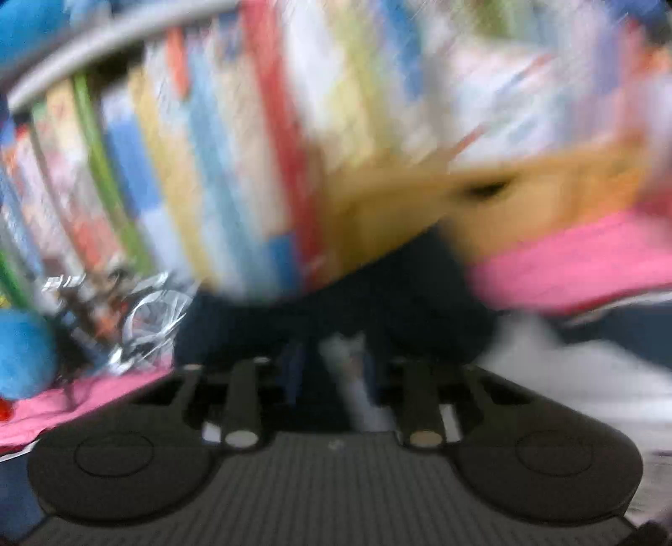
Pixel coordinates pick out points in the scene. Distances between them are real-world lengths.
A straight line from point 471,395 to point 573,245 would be 257 mm long.
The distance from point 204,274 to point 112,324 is 92 mm.
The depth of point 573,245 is 237 mm.
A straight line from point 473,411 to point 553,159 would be 285 mm long.
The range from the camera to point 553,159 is 238 mm.
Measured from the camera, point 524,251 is 241 mm away.
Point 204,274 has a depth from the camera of 248 mm.
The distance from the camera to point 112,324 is 204 mm.
